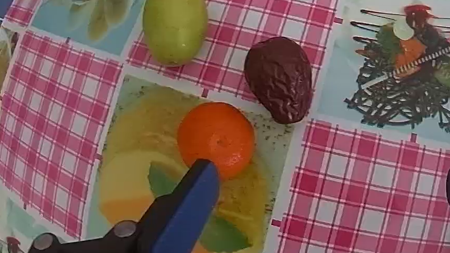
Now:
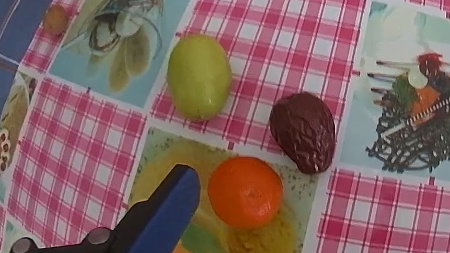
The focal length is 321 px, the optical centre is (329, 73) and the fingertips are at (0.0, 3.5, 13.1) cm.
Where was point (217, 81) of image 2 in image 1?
[192, 24]
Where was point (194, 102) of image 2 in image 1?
[168, 46]
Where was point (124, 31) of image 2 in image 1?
out of view
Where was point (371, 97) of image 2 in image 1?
[353, 46]
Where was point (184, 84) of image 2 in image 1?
[159, 29]
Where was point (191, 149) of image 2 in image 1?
[165, 97]
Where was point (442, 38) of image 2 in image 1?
out of view
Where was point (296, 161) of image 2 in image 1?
[270, 109]
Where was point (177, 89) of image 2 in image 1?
[152, 34]
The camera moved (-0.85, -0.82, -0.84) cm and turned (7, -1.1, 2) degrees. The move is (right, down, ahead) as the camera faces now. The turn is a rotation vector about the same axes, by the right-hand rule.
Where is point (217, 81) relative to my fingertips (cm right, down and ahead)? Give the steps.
Same point in image 1: (192, 24)
Lens distortion: too large to triangulate
Depth by eye ≈ 16.8 cm
Right of the camera ≈ -6.2 cm
Down from the camera ≈ 0.5 cm
From the fingertips = (right, down, depth) - fingertips = (-6.2, 0.5, 16.8) - (0.0, 3.5, 13.1) = (-6.2, -3.0, 3.7) cm
Between the fingers? no
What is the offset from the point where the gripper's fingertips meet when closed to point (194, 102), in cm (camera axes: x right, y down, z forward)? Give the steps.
Same point in image 1: (168, 46)
Lens distortion: too large to triangulate
Depth by eye ≈ 16.2 cm
Right of the camera ≈ -7.3 cm
Down from the camera ≈ 1.6 cm
From the fingertips = (right, down, depth) - fingertips = (-7.3, 1.6, 16.2) - (0.0, 3.5, 13.1) = (-7.3, -1.9, 3.1) cm
Between the fingers? no
